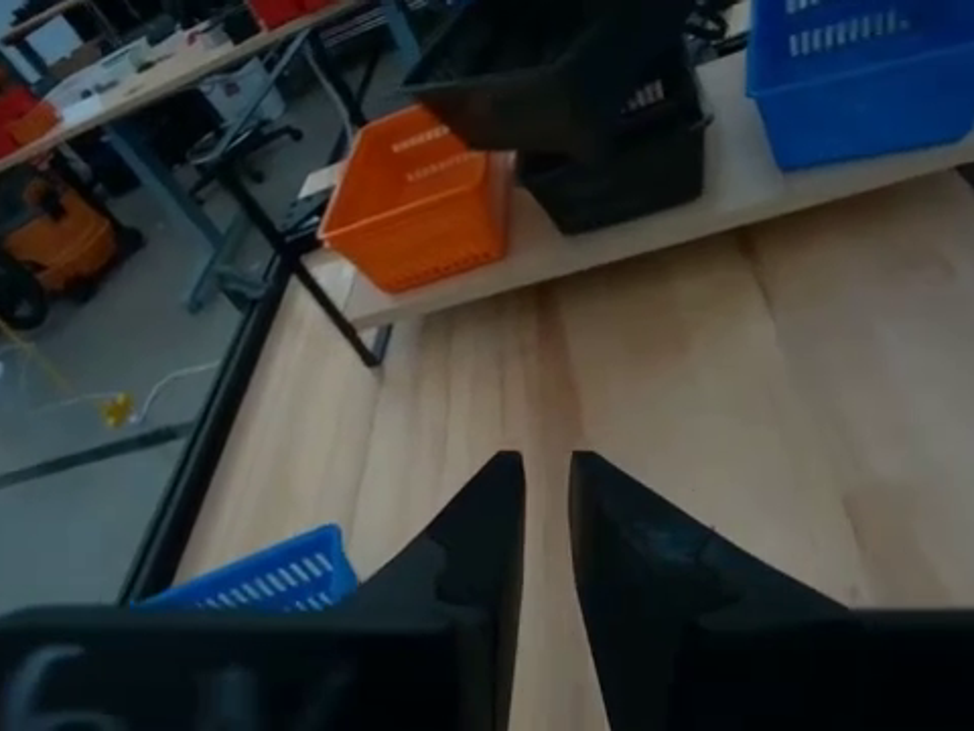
Q1. Measuring x from the photo's centre, increasing to the right, is the shelf board at (755,193)'s horizontal error positive or negative?
[A] positive
[B] negative
A1. A

Q2. If one arm comes in from the left edge of the photo and another from the right, which arm is nearer to the shelf board at (755,193), left or right?
[A] left
[B] right
A2. B

